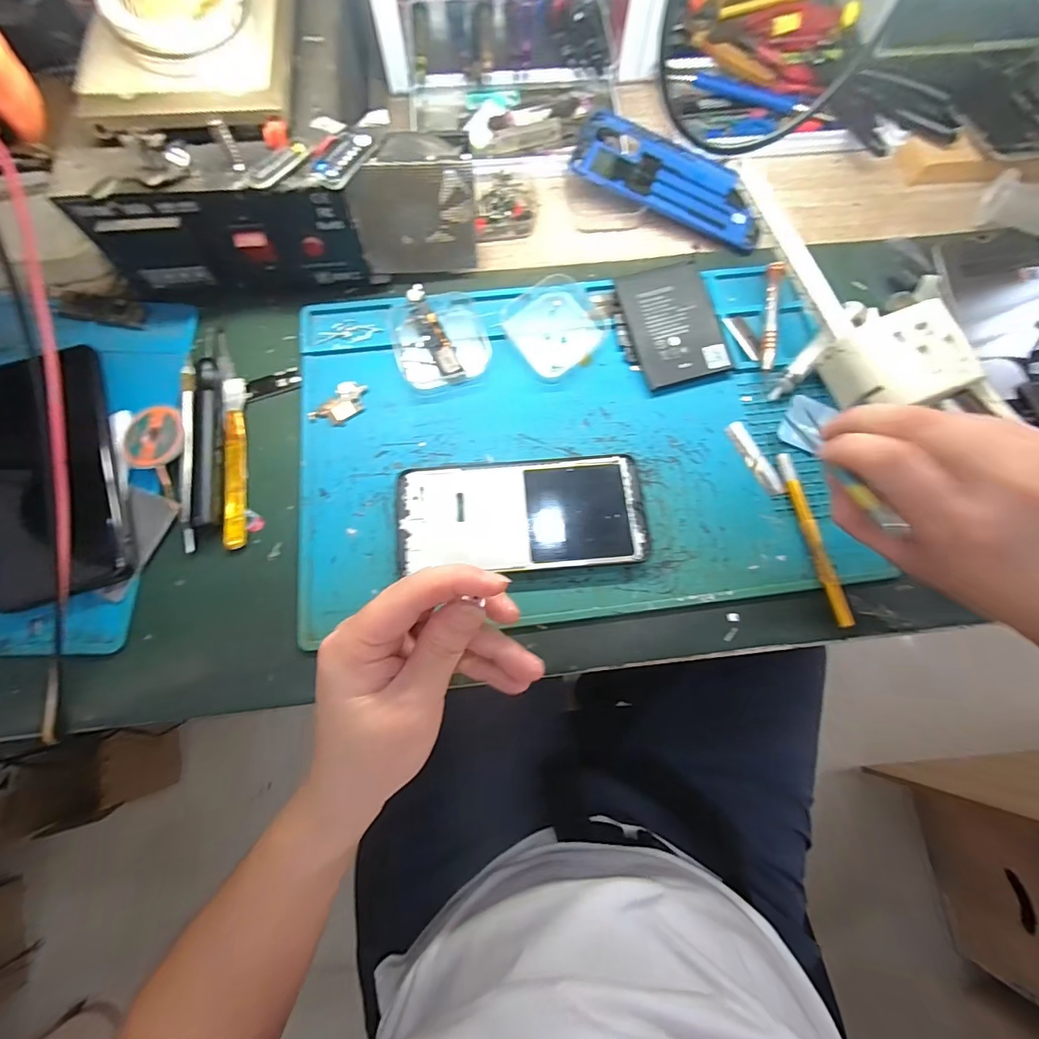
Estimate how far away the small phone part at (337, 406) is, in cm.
32.7
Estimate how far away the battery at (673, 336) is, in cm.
34.1
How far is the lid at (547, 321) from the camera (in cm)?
33.9
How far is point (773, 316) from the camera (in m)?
0.343
